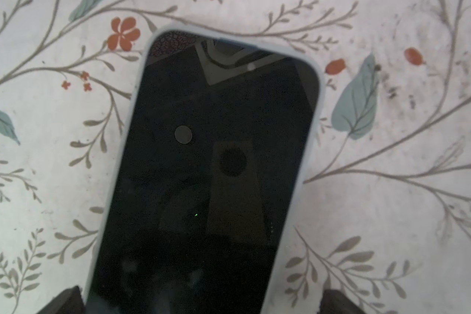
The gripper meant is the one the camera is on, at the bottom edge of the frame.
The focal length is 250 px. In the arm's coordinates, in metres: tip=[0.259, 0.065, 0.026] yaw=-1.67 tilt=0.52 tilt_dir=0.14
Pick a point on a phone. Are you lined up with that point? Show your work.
Phone: at (218, 136)
Going straight down, the gripper lands at: (204, 289)
Offset right in the picture ≈ 0.006 m
Offset up in the picture ≈ 0.060 m
Picture right, in the arm's axes = (cos(yaw), sin(yaw)) = (cos(-1.67), sin(-1.67)) = (-0.099, -0.995)
Picture up, in the arm's axes = (-sin(yaw), cos(yaw)) = (0.995, -0.099)
Move = offset right · picture right + offset up · picture up = 0.006 · (-0.099, -0.995) + 0.060 · (0.995, -0.099) = (0.059, -0.012) m
New position = tip + move = (0.259, 0.065) + (0.059, -0.012) = (0.318, 0.053) m
Length of the move = √(0.059² + (-0.012)²) = 0.060 m
Lined up (within 0.02 m)? 0.060 ≥ 0.02, so no
